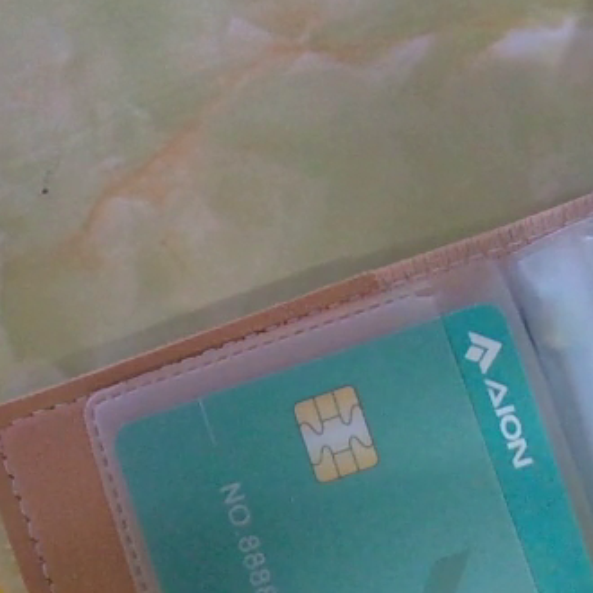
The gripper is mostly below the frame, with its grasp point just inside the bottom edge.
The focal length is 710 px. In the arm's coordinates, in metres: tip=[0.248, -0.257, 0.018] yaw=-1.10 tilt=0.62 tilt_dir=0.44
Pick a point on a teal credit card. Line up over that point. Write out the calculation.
Teal credit card: pixel (371, 557)
Going straight down, the gripper lands at: (360, 579)
Offset right in the image ≈ 0.000 m
Offset up in the image ≈ 0.003 m
Image right, in the arm's axes = (cos(yaw), sin(yaw)) = (cos(-1.10), sin(-1.10)) = (0.454, -0.891)
Image up, in the arm's axes = (-sin(yaw), cos(yaw)) = (0.891, 0.454)
Move = offset right × image right + offset up × image up = 0.000 × (0.454, -0.891) + 0.003 × (0.891, 0.454) = (0.003, 0.001) m
Target = tip + move = (0.248, -0.257) + (0.003, 0.001) = (0.251, -0.256) m
Distance to move = √(0.003² + 0.001²) = 0.003 m
Lined up before the move (within 0.02 m)? 0.003 < 0.02, so yes
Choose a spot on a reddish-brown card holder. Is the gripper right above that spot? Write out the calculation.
Reddish-brown card holder: pixel (47, 522)
Going straight down, the gripper lands at: (360, 579)
Offset right in the image ≈ -0.045 m
Offset up in the image ≈ 0.006 m
Image right, in the arm's axes = (cos(yaw), sin(yaw)) = (cos(-1.10), sin(-1.10)) = (0.454, -0.891)
Image up, in the arm's axes = (-sin(yaw), cos(yaw)) = (0.891, 0.454)
Move = offset right × image right + offset up × image up = -0.045 × (0.454, -0.891) + 0.006 × (0.891, 0.454) = (-0.015, 0.043) m
Target = tip + move = (0.248, -0.257) + (-0.015, 0.043) = (0.233, -0.214) m
Distance to move = √((-0.015)² + 0.043²) = 0.046 m
Lined up (within 0.02 m)? 0.046 ≥ 0.02, so no
